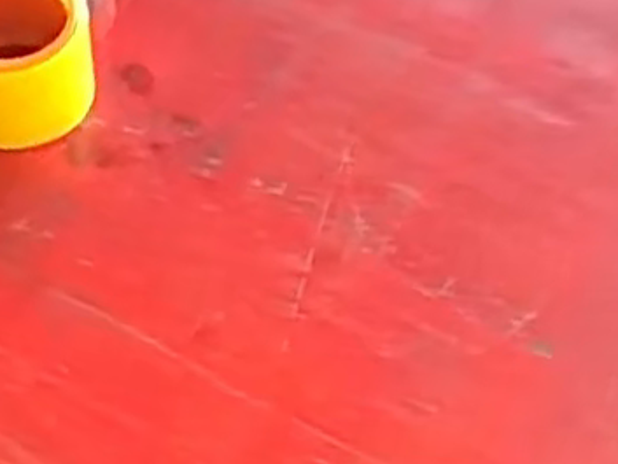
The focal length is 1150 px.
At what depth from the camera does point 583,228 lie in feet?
2.21

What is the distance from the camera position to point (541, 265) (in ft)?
2.14

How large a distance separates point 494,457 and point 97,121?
0.31 metres

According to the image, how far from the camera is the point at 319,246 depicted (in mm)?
651

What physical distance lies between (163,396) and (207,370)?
0.090 feet

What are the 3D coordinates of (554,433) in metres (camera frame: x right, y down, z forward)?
(0.122, 0.102, 0.587)

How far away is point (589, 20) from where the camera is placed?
30.85 inches

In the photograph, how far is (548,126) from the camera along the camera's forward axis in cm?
72.6

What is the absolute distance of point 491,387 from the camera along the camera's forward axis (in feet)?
1.97

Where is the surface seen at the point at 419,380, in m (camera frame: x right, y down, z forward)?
(0.057, 0.077, 0.603)

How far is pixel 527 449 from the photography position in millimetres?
580

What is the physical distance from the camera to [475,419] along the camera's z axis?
0.59 m

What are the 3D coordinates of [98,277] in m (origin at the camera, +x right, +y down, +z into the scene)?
(-0.115, 0.025, 0.625)

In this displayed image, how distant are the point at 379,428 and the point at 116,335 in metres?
0.15

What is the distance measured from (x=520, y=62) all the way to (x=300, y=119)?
149mm

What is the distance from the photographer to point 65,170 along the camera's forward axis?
67.7cm
